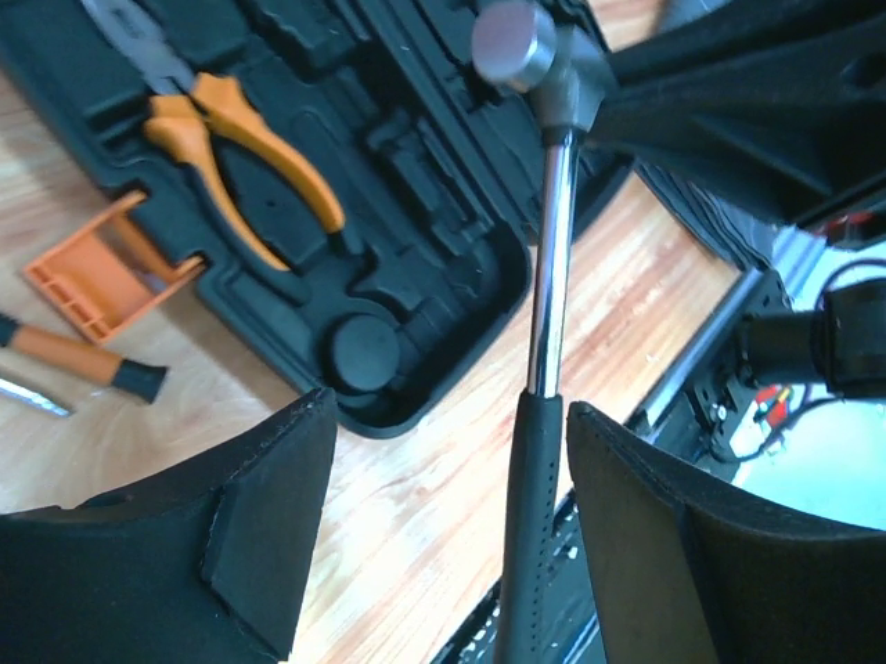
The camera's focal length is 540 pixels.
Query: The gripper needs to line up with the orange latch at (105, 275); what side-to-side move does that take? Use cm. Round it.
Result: Left by 13 centimetres
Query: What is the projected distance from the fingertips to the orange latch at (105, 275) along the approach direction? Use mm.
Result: 59 millimetres
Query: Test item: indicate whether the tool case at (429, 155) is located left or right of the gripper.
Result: Left
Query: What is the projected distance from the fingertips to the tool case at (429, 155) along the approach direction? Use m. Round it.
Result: 0.16 metres
